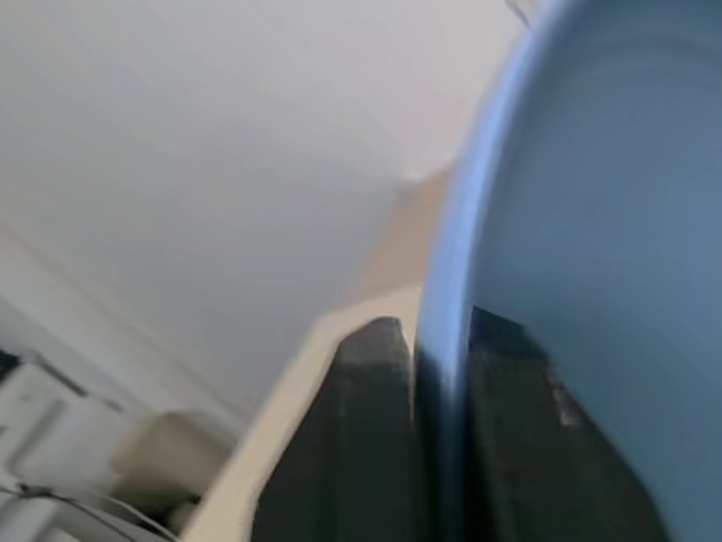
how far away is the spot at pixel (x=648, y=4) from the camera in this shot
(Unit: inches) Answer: approximately 5.0 in
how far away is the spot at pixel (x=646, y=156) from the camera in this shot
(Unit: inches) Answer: approximately 5.4 in
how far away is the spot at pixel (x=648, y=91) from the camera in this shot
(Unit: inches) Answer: approximately 5.3 in
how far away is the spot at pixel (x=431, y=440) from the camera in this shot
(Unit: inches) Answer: approximately 2.9 in
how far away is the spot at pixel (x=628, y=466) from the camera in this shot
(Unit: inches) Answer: approximately 2.6 in
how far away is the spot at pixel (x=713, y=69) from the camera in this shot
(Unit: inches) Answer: approximately 5.8 in
